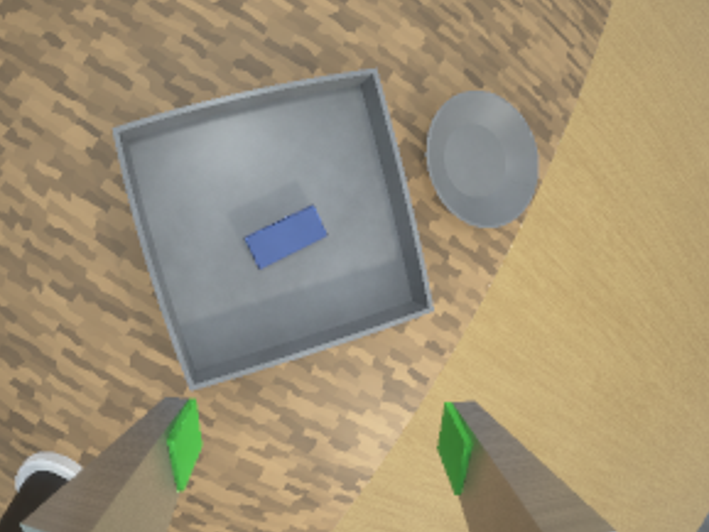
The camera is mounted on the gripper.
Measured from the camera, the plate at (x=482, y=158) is 17.1 inches away.
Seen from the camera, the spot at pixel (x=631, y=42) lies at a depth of 59.7 inches.
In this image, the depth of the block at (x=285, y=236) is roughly 14.4 inches.
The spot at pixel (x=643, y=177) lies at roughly 62.6 inches from the camera.
